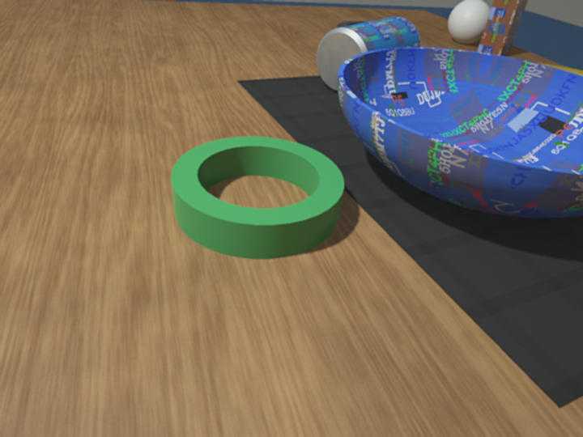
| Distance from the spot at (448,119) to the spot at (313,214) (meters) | 0.225 |
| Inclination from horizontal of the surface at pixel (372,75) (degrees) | 64 |
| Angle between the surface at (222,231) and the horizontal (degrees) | 90 |
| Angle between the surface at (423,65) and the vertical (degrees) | 17 |
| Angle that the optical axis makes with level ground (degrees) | 36 |
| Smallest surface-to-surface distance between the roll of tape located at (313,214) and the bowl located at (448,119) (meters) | 0.023 |
